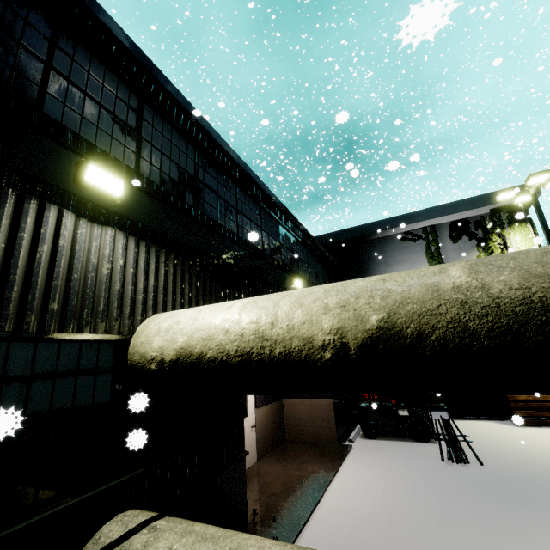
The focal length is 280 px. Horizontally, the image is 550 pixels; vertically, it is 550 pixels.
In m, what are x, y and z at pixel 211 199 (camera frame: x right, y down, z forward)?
(-1.30, -1.55, 5.66)

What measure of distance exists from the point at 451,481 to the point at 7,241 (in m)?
9.46

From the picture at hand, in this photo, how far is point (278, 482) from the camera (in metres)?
7.10

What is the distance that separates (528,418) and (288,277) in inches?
475

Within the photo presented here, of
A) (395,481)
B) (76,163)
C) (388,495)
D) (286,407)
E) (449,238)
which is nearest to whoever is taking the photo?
(76,163)

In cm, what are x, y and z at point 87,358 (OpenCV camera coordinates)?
(-202, 90, 296)

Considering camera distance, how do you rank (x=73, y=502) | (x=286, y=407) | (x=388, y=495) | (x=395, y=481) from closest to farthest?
(x=73, y=502), (x=388, y=495), (x=395, y=481), (x=286, y=407)

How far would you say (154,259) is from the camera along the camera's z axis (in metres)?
3.84

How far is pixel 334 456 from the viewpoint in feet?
28.1

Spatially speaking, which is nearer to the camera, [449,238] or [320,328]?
[320,328]

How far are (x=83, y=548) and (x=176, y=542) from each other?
0.87 metres

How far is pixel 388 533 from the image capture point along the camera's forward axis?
4.96 m

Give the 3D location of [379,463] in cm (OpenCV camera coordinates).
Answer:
(303, 548, 798)

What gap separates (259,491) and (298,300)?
21.5ft

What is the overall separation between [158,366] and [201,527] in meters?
1.49

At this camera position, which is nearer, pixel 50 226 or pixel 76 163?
pixel 50 226

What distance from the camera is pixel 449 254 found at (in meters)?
15.8

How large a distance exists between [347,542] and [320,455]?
4.08 m

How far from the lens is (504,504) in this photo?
5.58m

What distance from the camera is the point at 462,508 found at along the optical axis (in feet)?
18.2

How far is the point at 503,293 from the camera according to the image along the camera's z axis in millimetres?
1842

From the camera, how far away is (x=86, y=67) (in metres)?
3.60

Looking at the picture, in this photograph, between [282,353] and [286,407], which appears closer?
[282,353]
